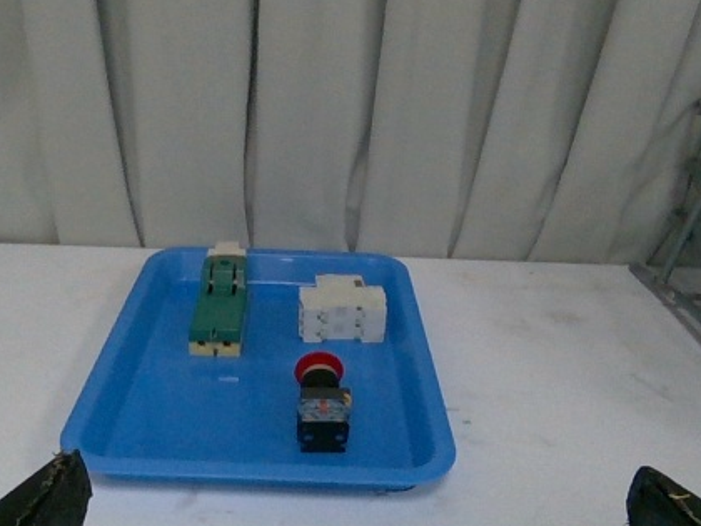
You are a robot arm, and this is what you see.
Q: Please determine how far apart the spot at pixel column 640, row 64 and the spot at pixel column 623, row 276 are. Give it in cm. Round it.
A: 23cm
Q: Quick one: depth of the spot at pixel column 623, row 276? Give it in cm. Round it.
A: 77cm
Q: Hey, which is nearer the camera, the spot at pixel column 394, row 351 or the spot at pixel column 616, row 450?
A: the spot at pixel column 616, row 450
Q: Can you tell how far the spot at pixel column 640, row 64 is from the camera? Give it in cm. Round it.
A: 65cm
